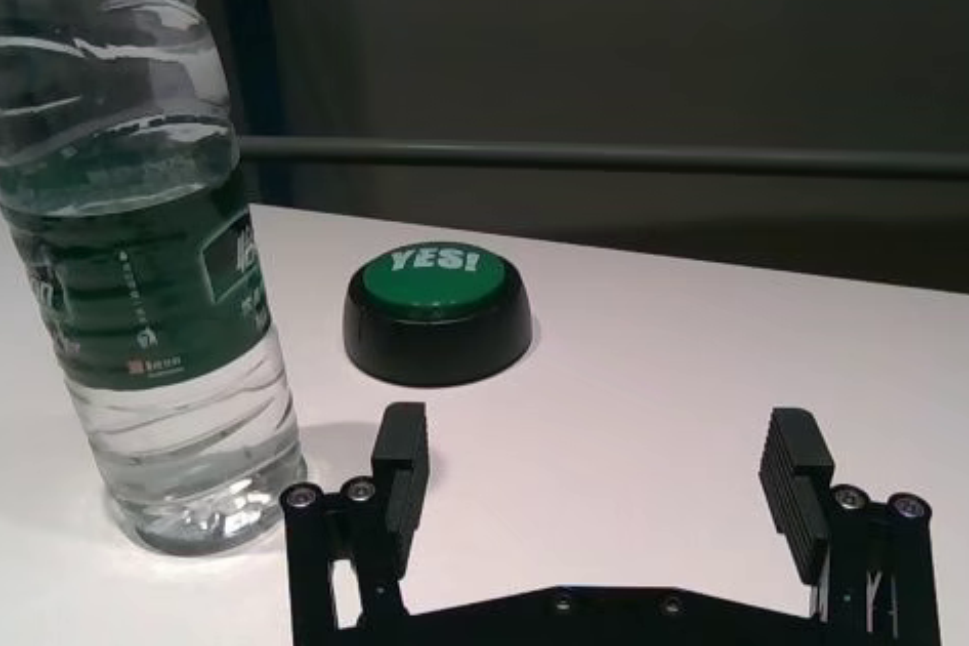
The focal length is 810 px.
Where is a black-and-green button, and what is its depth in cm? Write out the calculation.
Location: (437, 310)
Opposite edges: (345, 313), (529, 313)
Span in pixels = 529 − 345 = 184 px
True span ≈ 8.1 cm
Depth = focal length × true span ÷ span in pixels = 810 × 8.1 ÷ 184 = 35.7 cm
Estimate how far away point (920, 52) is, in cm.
78.4
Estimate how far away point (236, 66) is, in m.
0.936
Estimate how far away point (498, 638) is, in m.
0.108
